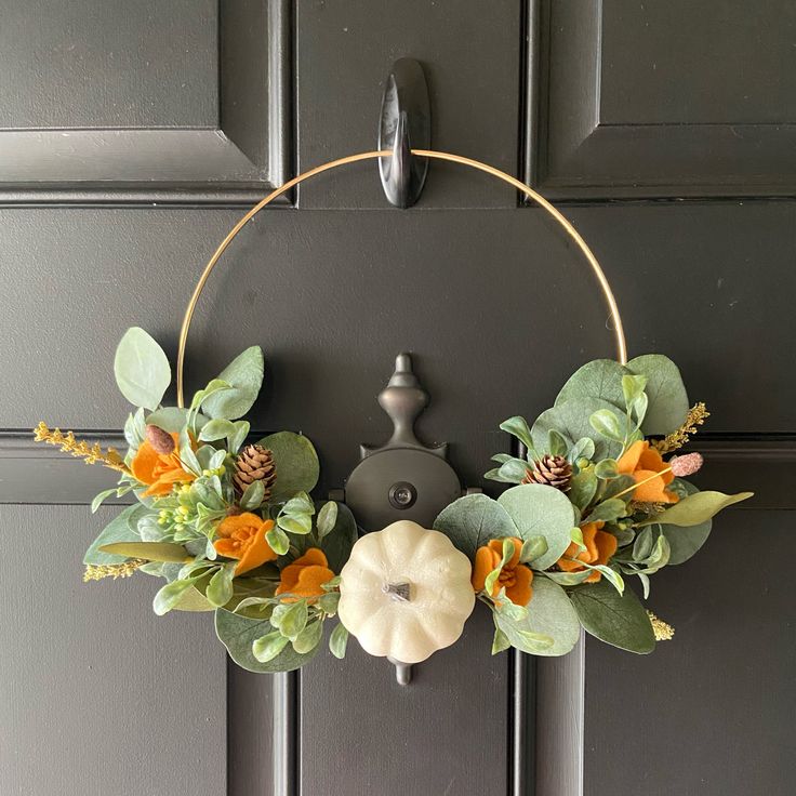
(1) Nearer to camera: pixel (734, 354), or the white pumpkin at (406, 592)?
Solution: The white pumpkin at (406, 592).
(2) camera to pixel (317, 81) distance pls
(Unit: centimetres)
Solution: 60.5 cm.
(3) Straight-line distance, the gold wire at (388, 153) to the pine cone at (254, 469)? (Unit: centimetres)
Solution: 20.0 cm.
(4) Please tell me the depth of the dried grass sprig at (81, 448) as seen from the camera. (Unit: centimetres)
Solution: 56.1 cm.
